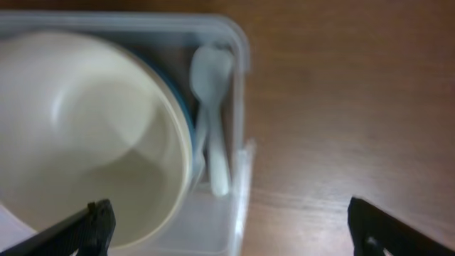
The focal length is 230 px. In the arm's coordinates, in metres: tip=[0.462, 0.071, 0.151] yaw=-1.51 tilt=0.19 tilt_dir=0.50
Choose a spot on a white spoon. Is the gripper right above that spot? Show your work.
White spoon: at (212, 64)
Spot straight below the gripper: (238, 121)
Offset right in the picture ≈ -0.025 m
Offset up in the picture ≈ 0.060 m
Picture right, in the arm's axes = (cos(yaw), sin(yaw)) = (cos(-1.51), sin(-1.51)) = (0.061, -0.998)
Picture up, in the arm's axes = (-sin(yaw), cos(yaw)) = (0.998, 0.061)
Move = offset right * picture right + offset up * picture up = -0.025 * (0.061, -0.998) + 0.060 * (0.998, 0.061) = (0.058, 0.029) m
Target = tip + move = (0.462, 0.071) + (0.058, 0.029) = (0.520, 0.100) m
Length of the move = sqrt(0.058^2 + 0.029^2) = 0.065 m
Lined up (within 0.02 m)? 0.065 >= 0.02, so no
